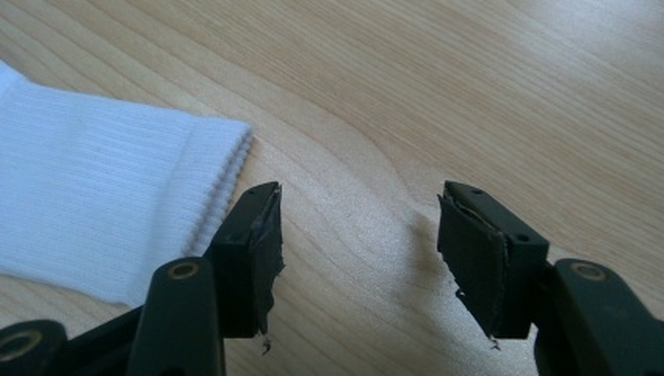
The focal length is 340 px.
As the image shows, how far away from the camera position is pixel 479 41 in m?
0.147

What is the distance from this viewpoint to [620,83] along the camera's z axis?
0.455 feet

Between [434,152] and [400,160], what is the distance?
1.4 cm

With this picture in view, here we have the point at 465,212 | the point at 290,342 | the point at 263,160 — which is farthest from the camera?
the point at 263,160

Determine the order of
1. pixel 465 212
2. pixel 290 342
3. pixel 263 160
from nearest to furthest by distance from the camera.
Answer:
pixel 465 212 → pixel 290 342 → pixel 263 160

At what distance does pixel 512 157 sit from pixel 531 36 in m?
0.060

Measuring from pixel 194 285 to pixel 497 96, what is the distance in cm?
13.1

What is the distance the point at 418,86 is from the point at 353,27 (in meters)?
0.041

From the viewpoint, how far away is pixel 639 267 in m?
0.115

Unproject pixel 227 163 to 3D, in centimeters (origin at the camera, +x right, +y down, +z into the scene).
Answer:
(-3.7, -0.8, 12.1)

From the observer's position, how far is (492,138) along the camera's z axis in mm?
132

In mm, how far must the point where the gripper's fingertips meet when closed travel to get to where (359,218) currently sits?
11

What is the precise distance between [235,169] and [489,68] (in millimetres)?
112

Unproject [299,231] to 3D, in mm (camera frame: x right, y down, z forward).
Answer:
(-11, 15, 121)

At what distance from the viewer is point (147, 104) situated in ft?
0.458

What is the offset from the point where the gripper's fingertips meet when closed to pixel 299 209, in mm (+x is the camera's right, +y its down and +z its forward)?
(-20, 1, 11)

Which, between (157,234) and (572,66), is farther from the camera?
(572,66)

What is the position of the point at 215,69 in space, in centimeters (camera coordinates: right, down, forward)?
(-4.9, -5.0, 14.4)

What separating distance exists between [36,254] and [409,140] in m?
0.139

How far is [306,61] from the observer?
145mm

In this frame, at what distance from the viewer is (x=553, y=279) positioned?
0.214ft

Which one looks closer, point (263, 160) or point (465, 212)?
point (465, 212)

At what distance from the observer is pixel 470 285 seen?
81 millimetres

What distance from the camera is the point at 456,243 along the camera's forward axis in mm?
86

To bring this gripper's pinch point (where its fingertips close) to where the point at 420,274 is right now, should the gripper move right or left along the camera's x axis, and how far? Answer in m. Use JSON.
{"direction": "right", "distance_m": 0.021}

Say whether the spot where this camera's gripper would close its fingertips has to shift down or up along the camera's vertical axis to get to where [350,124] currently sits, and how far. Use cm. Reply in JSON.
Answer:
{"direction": "up", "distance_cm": 3.1}
